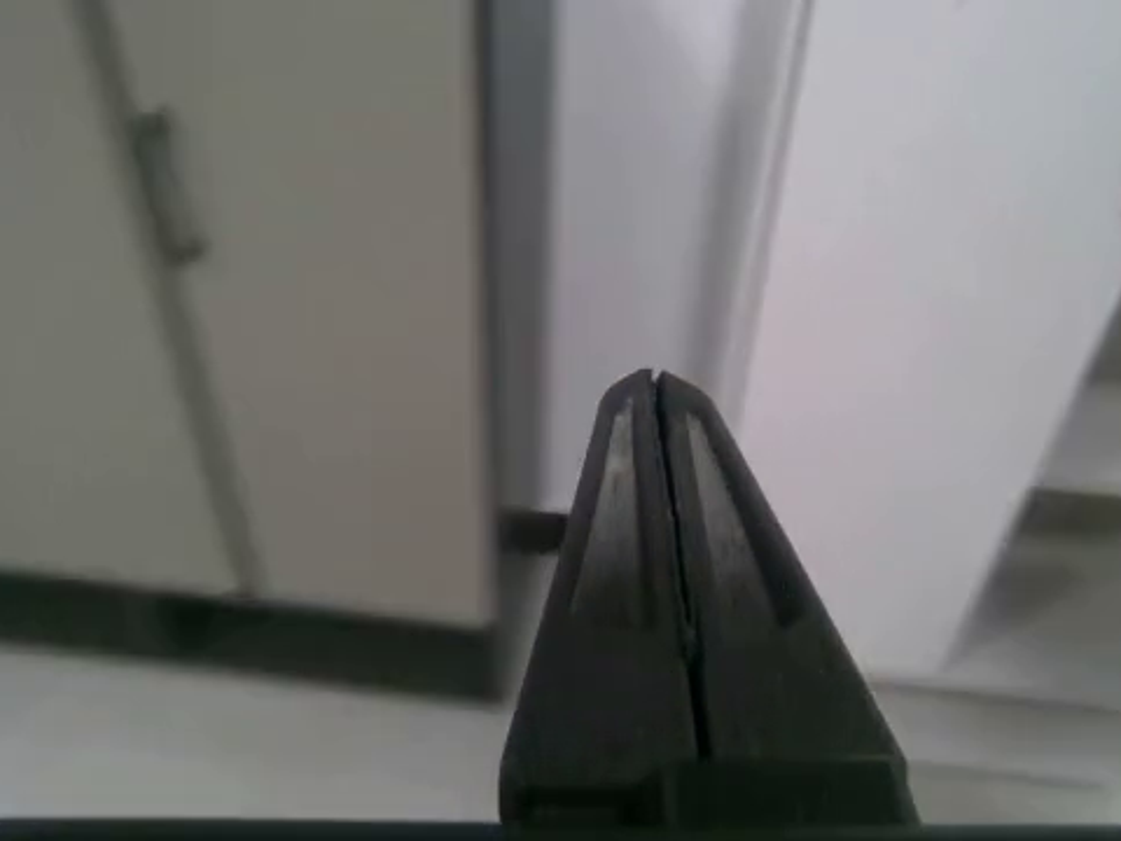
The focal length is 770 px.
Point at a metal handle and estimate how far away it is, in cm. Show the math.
Pixel: (171, 213)
Edge pixels: (146, 112), (186, 263)
Apparent size = √((186 - 146)² + (263 - 112)²) = 156 px
True size ≈ 9.9 cm
Depth = focal length × true size / apparent size = 770 × 9.9 / 156 = 48.9 cm
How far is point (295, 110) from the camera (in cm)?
46.3
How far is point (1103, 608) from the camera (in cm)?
73.8
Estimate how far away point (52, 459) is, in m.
0.660
